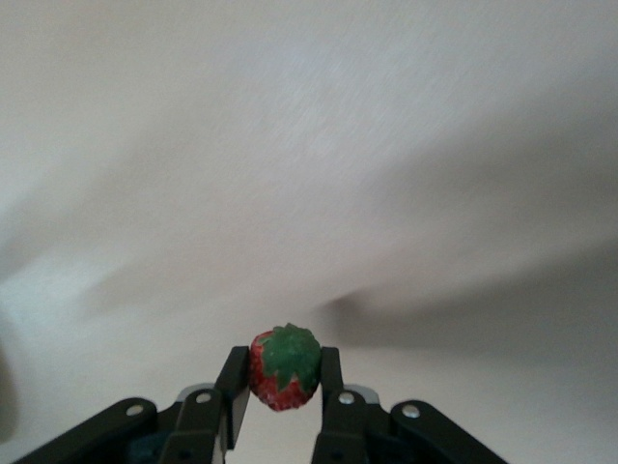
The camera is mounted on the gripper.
Range to the point at <435, 370>? Reply in plain English.
Answer:
About 19 cm from the camera.
What is the depth value of the point at <222, 422>? Reply in plain English.
Answer:
Close to 11 cm.
The point at <69, 214> nearer to the lens than the point at <592, 364>?
Answer:
No
Is the strawberry seen at <285, 369> more than 10 cm from where the picture was taken?
Answer:
Yes
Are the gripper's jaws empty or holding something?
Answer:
They are holding something.
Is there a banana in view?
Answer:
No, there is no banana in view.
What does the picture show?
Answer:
A black gripper holds a red strawberry with a green top above a plain, pale surface with soft shadows.
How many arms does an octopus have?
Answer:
Eight arms
